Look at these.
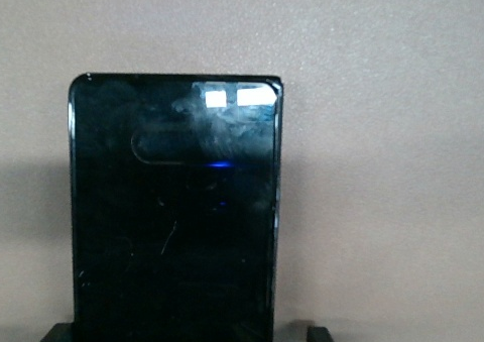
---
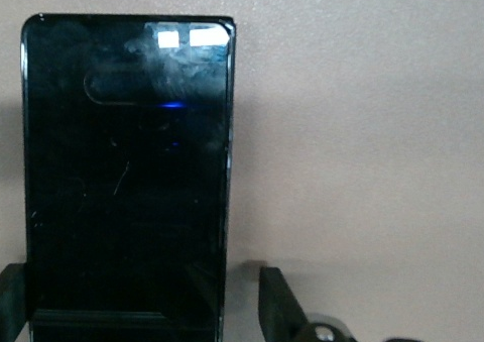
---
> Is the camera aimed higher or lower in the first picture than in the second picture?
higher
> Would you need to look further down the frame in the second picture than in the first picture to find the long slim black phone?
no
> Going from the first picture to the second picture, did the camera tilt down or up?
down
